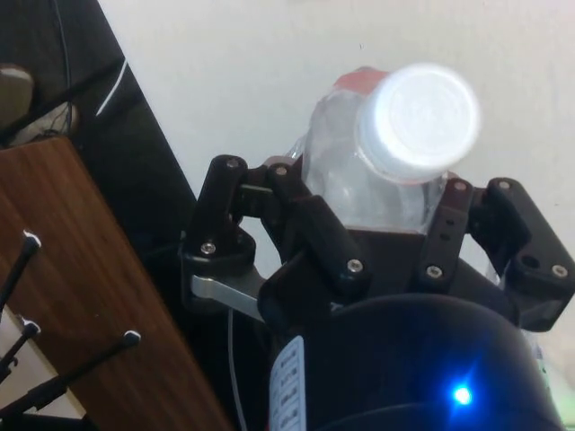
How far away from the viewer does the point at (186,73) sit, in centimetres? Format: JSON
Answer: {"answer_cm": 66.8}
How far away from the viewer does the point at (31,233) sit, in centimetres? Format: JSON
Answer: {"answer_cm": 99.3}
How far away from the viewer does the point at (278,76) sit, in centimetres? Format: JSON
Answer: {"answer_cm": 63.3}
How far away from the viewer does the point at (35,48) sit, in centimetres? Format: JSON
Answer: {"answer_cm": 170.7}
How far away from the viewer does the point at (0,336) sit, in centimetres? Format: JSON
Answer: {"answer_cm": 125.5}
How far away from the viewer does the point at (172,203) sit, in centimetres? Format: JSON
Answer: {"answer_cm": 186.2}
